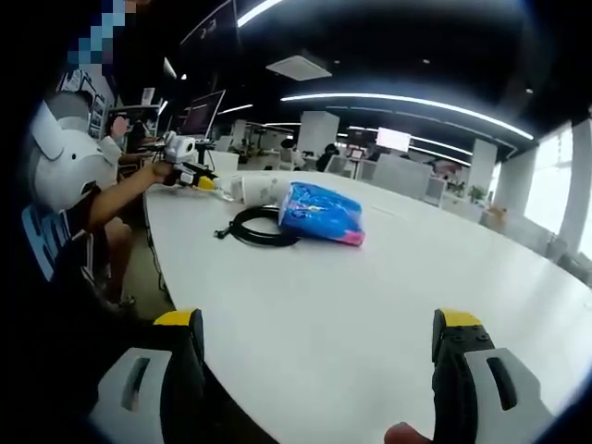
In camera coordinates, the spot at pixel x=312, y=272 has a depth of 0.23 m.
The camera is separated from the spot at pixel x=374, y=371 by 0.11 m.
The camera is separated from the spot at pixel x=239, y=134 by 4.84 m.
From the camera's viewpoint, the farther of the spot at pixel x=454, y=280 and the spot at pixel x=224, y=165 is the spot at pixel x=224, y=165.
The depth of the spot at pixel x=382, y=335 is 0.15 m.
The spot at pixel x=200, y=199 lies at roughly 0.41 m from the camera.
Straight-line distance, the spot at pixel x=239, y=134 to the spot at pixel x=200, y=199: 5.42 m.
